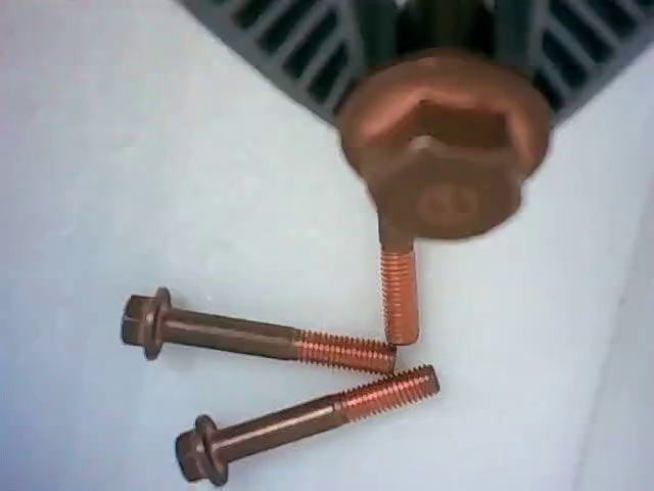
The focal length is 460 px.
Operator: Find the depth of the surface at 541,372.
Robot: ~0.269 m
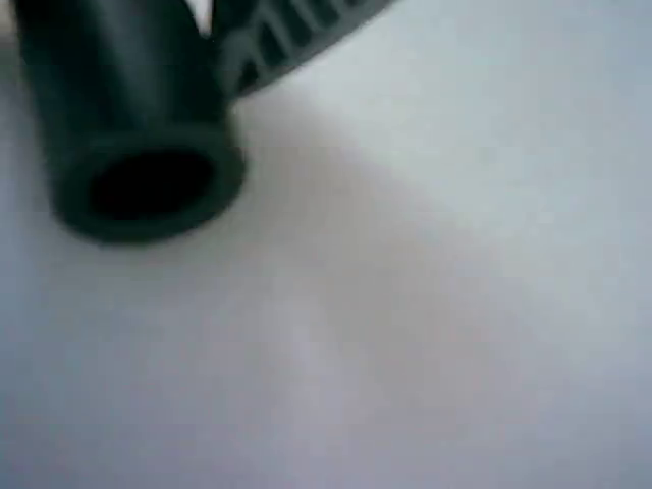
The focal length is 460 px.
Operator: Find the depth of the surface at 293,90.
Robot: ~0.115 m
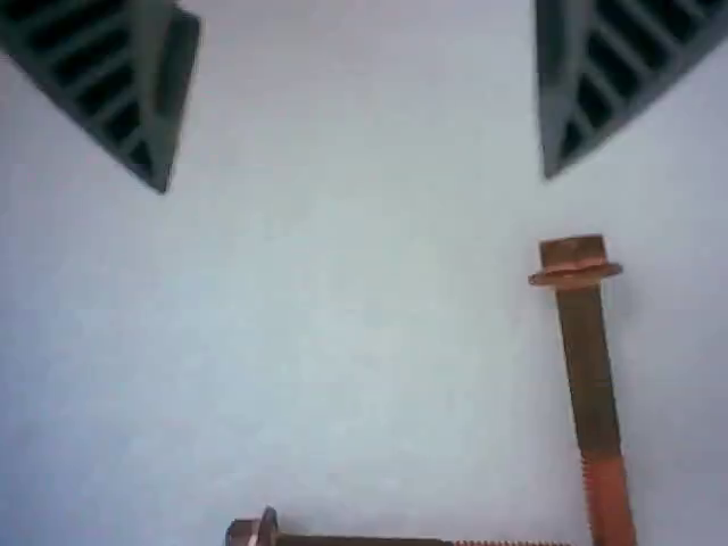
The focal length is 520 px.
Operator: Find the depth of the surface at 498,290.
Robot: ~0.253 m
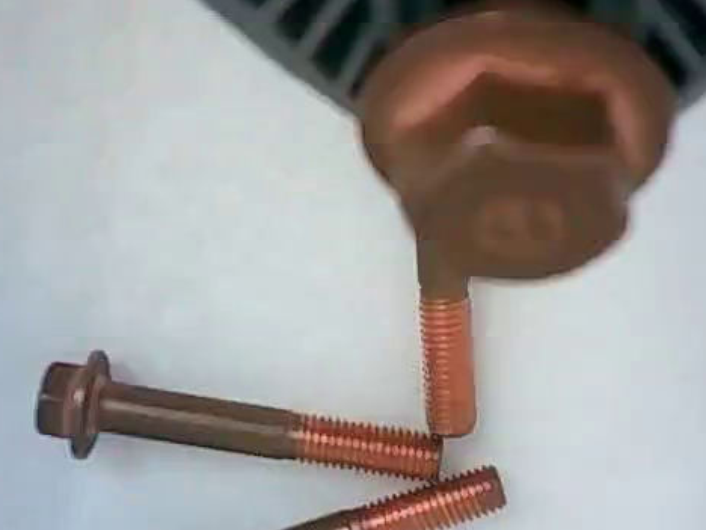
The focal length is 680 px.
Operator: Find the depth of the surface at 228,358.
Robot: ~0.264 m
